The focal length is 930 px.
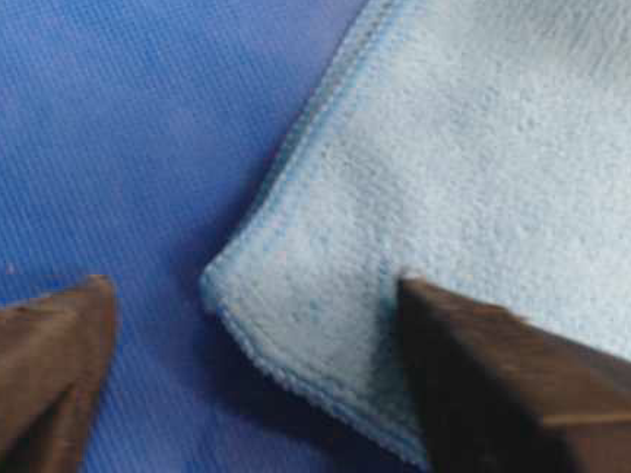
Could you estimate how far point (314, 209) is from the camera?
0.16 metres

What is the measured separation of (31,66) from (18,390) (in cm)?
8.4

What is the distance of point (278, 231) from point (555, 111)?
0.06 m

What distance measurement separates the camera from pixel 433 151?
0.17 metres

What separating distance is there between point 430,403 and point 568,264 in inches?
1.39

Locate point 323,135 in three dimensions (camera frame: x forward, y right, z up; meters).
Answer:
(0.165, 0.001, 0.018)

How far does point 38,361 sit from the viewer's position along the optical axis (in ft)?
0.40

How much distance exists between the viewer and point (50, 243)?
164mm

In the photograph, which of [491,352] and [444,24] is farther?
[444,24]

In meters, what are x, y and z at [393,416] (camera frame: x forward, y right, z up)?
(0.147, 0.012, -0.028)

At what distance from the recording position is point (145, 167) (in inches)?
6.72

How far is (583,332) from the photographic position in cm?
15.5

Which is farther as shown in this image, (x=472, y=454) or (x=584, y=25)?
(x=584, y=25)

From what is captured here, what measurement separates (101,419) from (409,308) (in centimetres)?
5.5

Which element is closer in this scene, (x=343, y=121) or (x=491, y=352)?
(x=491, y=352)

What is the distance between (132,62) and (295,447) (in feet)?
0.26

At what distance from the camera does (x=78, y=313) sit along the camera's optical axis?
0.454 feet

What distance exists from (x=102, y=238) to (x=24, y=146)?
2.4 centimetres

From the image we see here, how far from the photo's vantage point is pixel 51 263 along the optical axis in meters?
0.16

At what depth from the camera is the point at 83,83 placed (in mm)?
176

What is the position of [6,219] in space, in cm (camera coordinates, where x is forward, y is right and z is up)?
(16.5, -5.6, 0.3)
